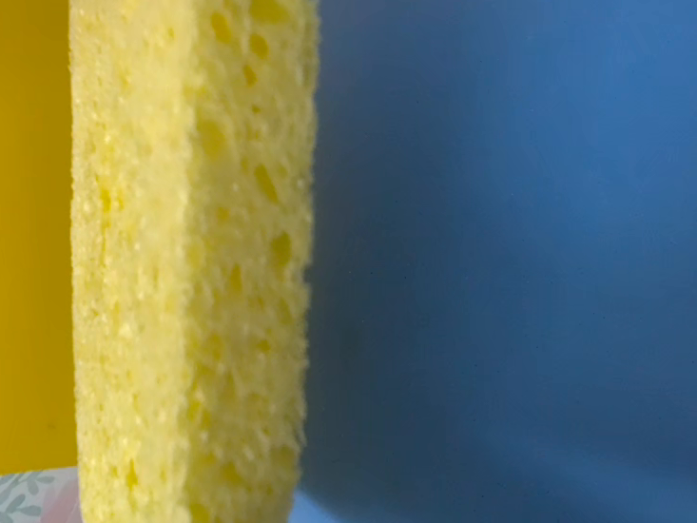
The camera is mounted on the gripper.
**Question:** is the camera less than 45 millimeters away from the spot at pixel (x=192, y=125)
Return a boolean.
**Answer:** False

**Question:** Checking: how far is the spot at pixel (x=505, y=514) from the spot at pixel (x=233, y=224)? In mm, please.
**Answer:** About 57 millimeters

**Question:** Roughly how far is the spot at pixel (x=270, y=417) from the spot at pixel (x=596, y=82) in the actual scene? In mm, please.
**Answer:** About 55 millimeters

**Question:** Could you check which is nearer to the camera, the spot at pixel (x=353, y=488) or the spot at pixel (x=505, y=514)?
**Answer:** The spot at pixel (x=505, y=514)

